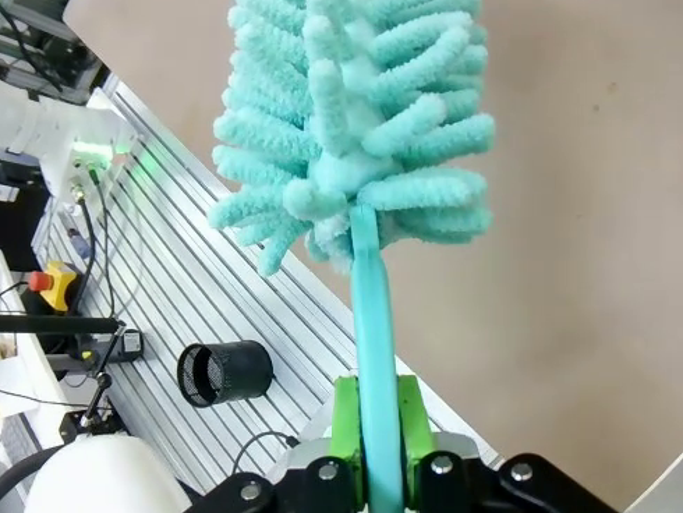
How far from the camera would you say the point at (x=531, y=49) is in centimeters? A rough figure will do. Reply in plain English. Answer: 38 centimeters.
From the point at (x=643, y=162), how far is the point at (x=264, y=183) in centimeters? A rough figure will do. Reply in plain English. Answer: 31 centimeters
How much more depth does the point at (x=558, y=404) have than the point at (x=264, y=183) in centimeters? A rough figure will do. Reply in plain English. Answer: 20 centimeters.
In terms of distance from the camera, by what margin does the point at (x=73, y=174) exceed the point at (x=620, y=414) in centimeters? A rough figure will do. Reply in plain English. Answer: Looks like 52 centimeters.
Camera-to-point at (x=630, y=251) range in centimeters? A rough figure will do. Reply in plain English. Answer: Somewhere near 33 centimeters.
camera to the point at (x=643, y=162) distance pls
In centimeters, please. A rough figure will do. Reply in plain English. Answer: Looks like 33 centimeters.
